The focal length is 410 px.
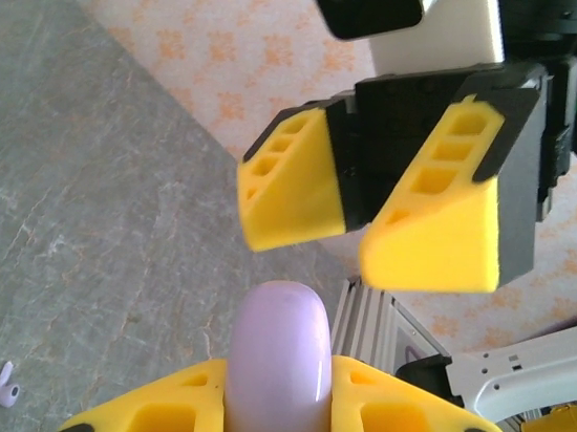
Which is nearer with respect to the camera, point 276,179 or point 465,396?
point 276,179

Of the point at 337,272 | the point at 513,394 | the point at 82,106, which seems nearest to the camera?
the point at 513,394

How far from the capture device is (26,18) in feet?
1.737

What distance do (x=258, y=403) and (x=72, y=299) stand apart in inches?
13.75

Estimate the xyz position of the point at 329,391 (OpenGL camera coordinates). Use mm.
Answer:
(7, -31, -72)

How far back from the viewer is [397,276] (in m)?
0.113

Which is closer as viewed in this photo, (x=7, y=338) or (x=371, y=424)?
(x=371, y=424)

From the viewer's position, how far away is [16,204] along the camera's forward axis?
0.371 m

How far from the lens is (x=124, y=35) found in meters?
0.702

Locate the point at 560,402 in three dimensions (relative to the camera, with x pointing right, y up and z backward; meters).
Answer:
(0.254, -0.174, -0.388)

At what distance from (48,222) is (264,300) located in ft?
1.243

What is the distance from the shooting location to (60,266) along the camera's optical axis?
367 millimetres

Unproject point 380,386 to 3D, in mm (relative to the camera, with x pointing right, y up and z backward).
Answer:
(17, -31, -74)

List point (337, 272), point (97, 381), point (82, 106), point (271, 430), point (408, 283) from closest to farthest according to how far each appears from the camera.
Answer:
point (271, 430), point (408, 283), point (97, 381), point (82, 106), point (337, 272)

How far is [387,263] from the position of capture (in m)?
0.112

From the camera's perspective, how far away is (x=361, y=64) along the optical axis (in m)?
0.624

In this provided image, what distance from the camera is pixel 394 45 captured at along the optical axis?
0.569 ft

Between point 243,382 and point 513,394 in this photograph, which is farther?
point 513,394

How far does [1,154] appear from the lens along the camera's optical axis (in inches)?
15.36

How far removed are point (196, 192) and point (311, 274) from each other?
0.716 feet

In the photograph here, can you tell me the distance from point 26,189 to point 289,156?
13.51 inches

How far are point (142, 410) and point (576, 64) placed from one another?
166mm

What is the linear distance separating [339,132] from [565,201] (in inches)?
23.43
